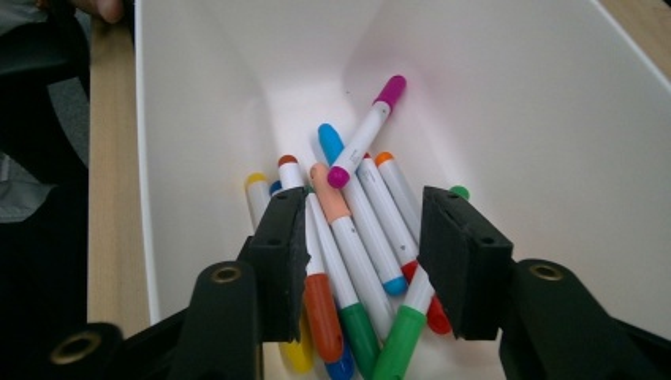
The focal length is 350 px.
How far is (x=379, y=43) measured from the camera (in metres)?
0.28

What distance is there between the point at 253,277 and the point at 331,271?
0.514 feet

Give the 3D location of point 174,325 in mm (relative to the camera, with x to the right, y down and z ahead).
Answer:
(-30, 26, 64)

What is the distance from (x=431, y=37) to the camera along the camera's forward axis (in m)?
0.25

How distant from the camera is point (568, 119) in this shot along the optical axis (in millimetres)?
163

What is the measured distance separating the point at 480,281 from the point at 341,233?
0.16m

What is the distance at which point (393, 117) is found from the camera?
11.38 inches

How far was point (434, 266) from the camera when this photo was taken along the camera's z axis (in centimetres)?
9.3

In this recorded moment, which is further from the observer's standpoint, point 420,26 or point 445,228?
point 420,26

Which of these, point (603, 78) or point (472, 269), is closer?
point (472, 269)

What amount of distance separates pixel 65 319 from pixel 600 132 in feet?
1.25

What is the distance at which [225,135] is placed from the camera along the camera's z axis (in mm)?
248

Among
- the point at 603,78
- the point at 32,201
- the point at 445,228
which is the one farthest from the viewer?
the point at 32,201

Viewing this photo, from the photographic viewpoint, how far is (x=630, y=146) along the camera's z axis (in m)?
0.14

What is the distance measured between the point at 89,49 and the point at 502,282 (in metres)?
0.40

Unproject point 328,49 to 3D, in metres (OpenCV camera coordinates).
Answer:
(-0.005, -0.112, 0.275)

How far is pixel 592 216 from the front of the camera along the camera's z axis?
0.16m

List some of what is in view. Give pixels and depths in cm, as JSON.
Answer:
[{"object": "magenta-capped marker", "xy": [367, 130], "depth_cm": 25.2}, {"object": "green-capped marker", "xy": [399, 339], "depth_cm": 18.9}]
